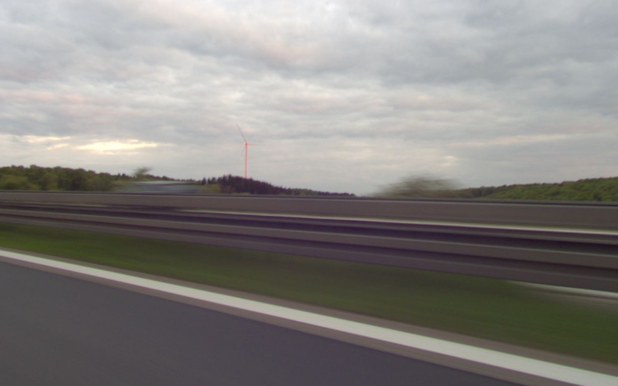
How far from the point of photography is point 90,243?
35.3 ft

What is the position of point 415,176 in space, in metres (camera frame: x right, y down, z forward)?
(5.55, -0.86, 26.69)

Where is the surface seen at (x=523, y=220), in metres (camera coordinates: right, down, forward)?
(2.09, 0.25, 5.02)

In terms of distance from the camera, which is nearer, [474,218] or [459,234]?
[474,218]

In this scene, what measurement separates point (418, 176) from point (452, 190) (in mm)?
2168

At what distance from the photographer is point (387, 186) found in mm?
25448

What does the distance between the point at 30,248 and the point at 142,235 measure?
4007 mm

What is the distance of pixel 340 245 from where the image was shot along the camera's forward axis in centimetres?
1245

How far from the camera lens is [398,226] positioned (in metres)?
8.40

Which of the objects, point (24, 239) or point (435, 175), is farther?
point (435, 175)

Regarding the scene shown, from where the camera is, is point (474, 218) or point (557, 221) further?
point (474, 218)

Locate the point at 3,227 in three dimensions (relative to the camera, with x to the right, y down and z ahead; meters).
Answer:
(-8.84, 0.97, 14.51)

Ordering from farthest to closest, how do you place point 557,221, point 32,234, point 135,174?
point 135,174 → point 32,234 → point 557,221

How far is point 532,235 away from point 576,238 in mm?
681

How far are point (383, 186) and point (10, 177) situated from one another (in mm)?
50698

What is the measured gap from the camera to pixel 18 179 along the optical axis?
58.1 meters

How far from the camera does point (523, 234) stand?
7079 millimetres

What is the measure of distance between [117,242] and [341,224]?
4422 mm

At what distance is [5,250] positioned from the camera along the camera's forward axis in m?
10.8

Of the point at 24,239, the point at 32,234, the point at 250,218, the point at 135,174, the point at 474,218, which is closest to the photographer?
the point at 474,218

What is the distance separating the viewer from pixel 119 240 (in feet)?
32.6

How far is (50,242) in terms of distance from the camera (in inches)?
444

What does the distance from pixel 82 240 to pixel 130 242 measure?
2.03m
